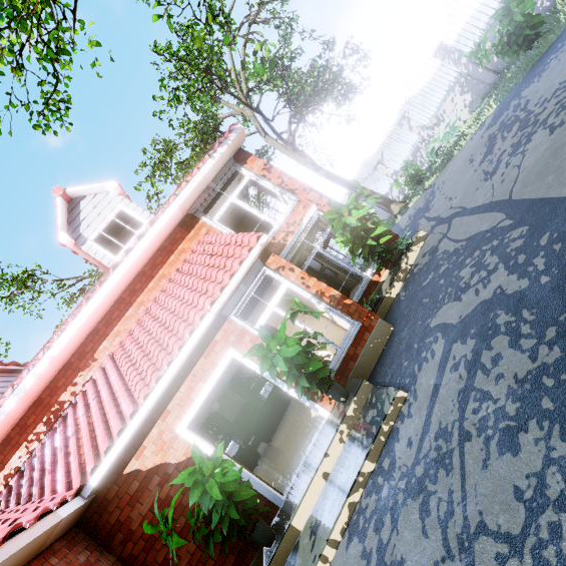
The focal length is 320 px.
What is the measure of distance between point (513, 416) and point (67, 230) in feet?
34.5

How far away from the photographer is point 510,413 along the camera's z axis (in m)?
2.54

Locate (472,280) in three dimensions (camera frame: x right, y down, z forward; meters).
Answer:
(2.58, -0.04, 4.45)

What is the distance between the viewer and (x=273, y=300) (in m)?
6.68

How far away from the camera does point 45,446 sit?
7.39m

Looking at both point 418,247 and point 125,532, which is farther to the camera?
point 418,247

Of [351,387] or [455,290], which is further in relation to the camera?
[351,387]

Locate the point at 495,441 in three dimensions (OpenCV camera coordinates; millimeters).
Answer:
(1608, 1194, 2525)

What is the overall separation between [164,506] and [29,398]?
457 cm

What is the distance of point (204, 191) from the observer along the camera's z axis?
31.2ft

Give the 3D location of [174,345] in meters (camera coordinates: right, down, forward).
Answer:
(-2.07, 1.17, 6.11)

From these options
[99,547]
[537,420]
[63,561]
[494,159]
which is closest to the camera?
[537,420]

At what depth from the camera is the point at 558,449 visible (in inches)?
79.9

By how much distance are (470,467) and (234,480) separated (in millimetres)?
3419

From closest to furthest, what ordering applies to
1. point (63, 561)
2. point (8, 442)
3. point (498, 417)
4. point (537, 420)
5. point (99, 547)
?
point (537, 420) → point (498, 417) → point (63, 561) → point (99, 547) → point (8, 442)

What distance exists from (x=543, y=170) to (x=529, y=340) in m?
2.85

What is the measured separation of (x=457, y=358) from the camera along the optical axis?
12.2 feet

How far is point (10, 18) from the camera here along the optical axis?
608 cm

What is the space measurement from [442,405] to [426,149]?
12409 mm

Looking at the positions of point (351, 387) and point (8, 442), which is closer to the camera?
point (351, 387)

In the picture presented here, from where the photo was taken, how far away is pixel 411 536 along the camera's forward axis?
2.81 meters

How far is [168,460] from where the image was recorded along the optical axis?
18.8ft

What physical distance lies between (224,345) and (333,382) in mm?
2193
